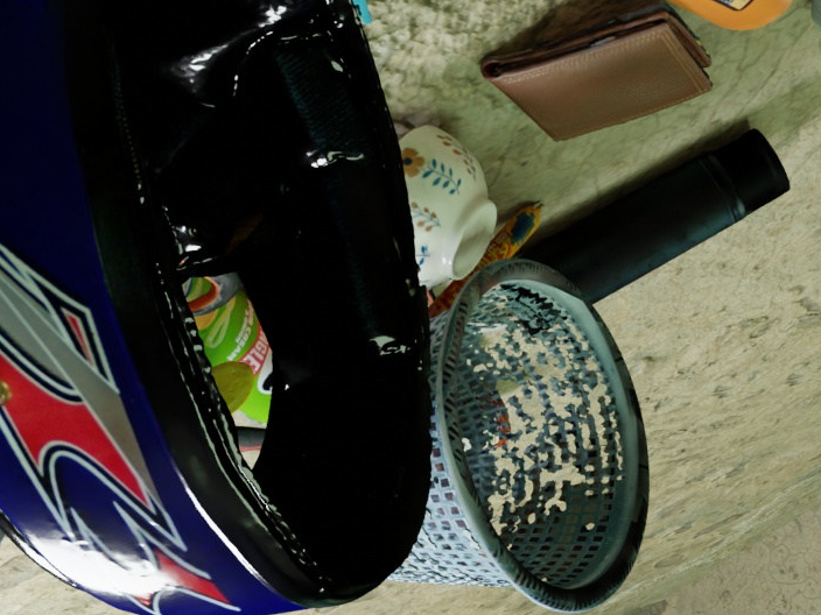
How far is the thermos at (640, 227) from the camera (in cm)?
89.1
